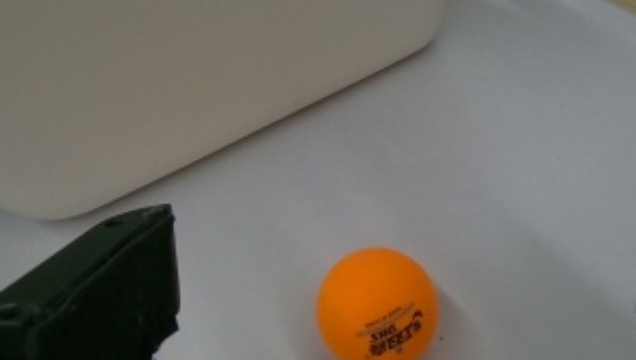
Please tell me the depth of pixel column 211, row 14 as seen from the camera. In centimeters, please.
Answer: 17.8 cm.
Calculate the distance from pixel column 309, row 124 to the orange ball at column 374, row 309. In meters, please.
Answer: 0.126 m.
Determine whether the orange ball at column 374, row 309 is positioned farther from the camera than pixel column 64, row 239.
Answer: No.
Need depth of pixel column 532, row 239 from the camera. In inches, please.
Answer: 7.3 in.
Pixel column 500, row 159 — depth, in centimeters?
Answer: 21.6 cm.
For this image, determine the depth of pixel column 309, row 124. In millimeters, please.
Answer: 242 mm.
